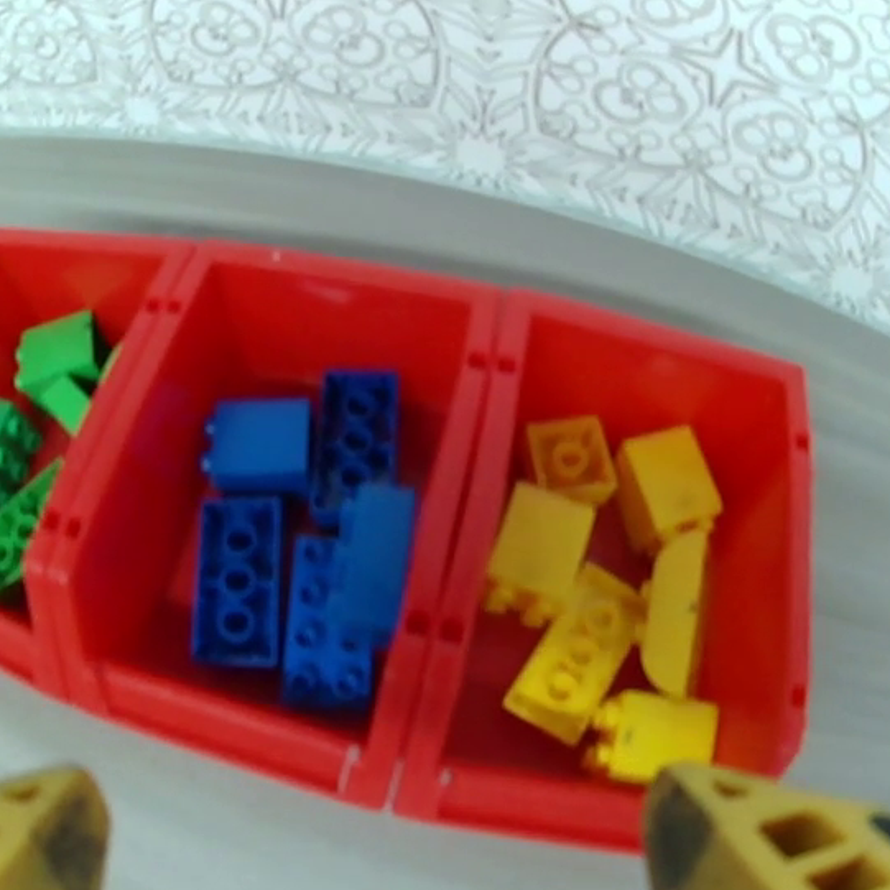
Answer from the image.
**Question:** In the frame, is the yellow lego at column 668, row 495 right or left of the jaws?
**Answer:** Right.

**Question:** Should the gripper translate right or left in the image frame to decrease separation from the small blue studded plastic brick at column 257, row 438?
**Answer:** Left.

